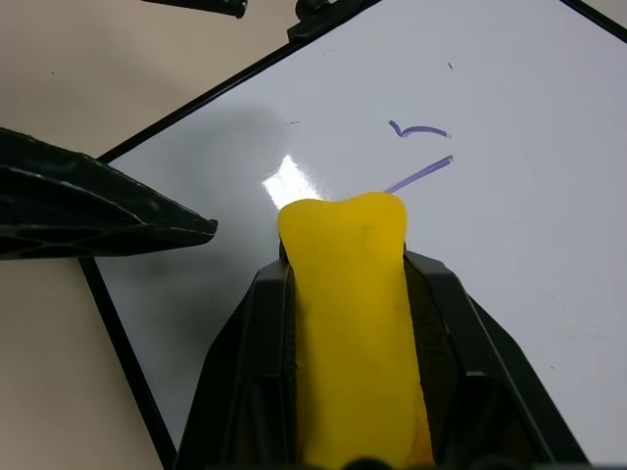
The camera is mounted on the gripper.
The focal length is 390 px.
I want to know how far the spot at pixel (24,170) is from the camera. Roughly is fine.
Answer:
6cm
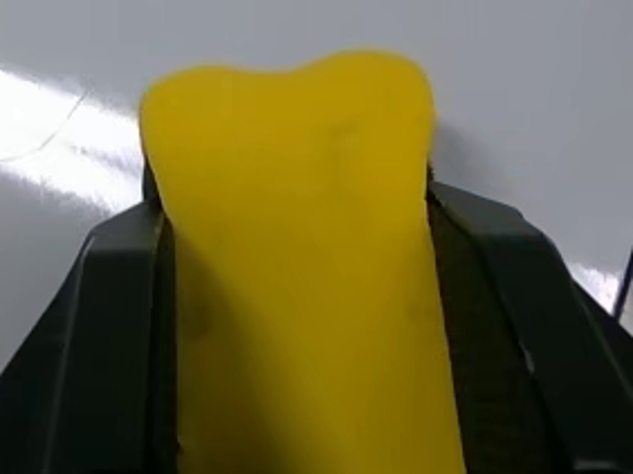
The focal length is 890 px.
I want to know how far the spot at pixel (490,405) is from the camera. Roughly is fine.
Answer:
8cm
